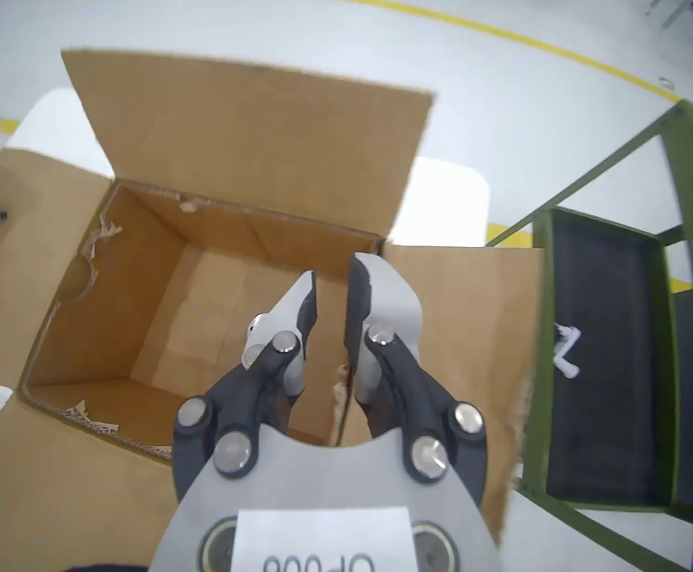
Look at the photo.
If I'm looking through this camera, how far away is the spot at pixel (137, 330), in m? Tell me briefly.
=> The spot at pixel (137, 330) lies at roughly 0.357 metres from the camera.
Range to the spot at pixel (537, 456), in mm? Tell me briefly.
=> The camera is separated from the spot at pixel (537, 456) by 479 millimetres.
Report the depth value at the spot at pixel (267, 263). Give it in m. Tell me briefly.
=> The depth of the spot at pixel (267, 263) is 0.413 metres.
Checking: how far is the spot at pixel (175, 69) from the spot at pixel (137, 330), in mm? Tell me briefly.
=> The distance from the spot at pixel (175, 69) to the spot at pixel (137, 330) is 327 millimetres.
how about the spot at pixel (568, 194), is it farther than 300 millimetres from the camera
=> Yes.
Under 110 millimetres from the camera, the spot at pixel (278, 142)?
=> No.
